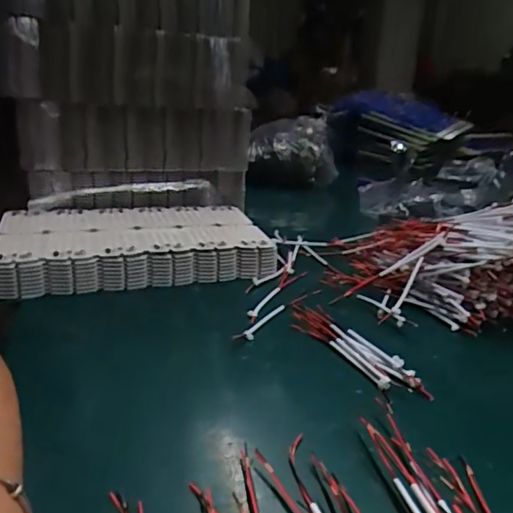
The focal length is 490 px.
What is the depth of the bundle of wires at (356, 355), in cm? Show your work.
Edge pixels: (294, 302), (431, 400)
Physical size ≈ 15.3 cm
Apparent size = sqrt((431 - 294)^2 + (400 - 302)^2) = 168 px
Distance from the camera = focal length * physical size / apparent size = 490 * 15.3 / 168 = 44.6 cm
